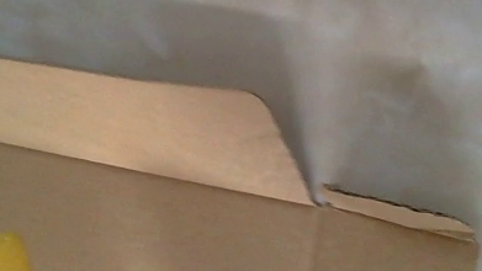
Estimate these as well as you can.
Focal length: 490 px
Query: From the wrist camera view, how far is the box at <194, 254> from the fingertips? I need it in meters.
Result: 0.094
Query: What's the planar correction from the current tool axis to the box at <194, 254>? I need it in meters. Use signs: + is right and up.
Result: (-0.026, -0.064)
